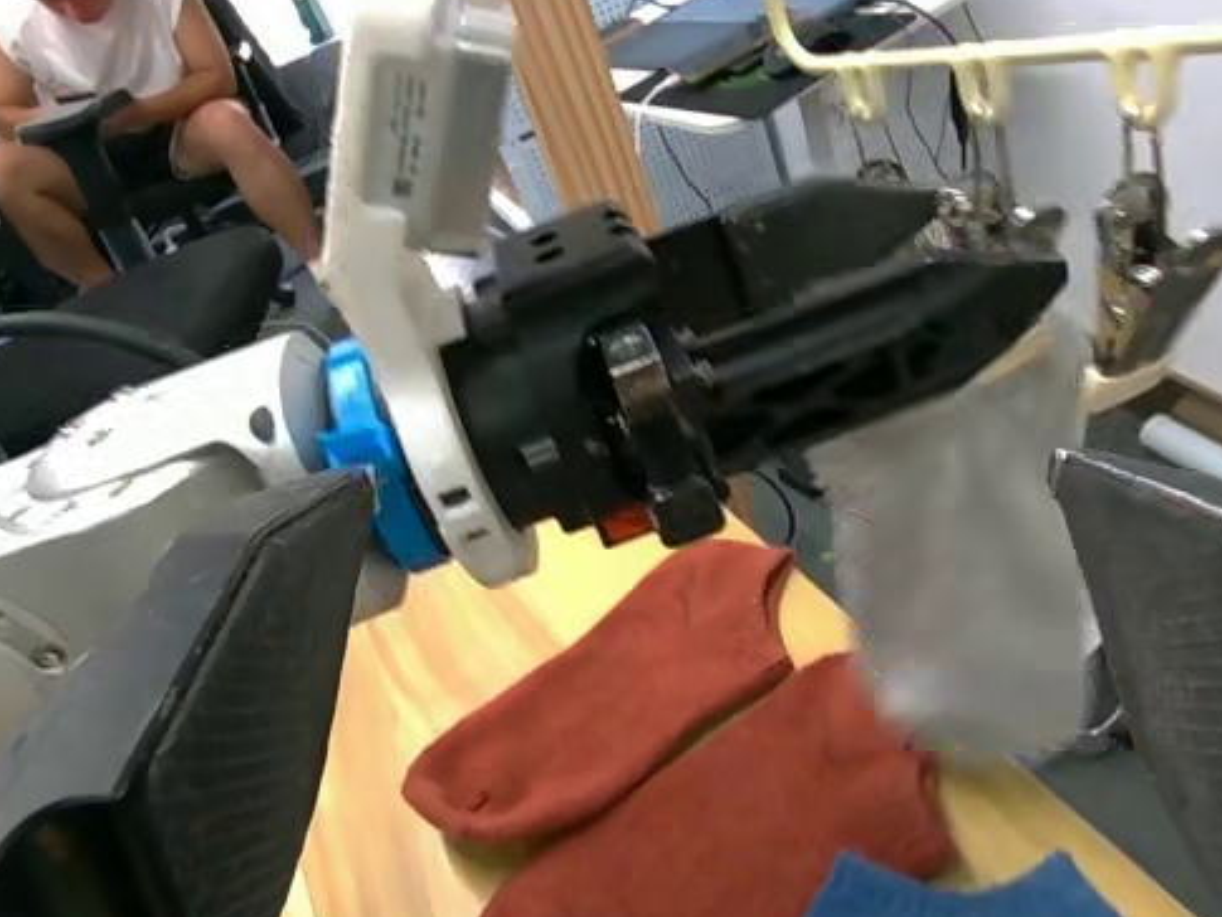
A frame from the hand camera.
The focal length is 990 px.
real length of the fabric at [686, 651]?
about 18.8 cm
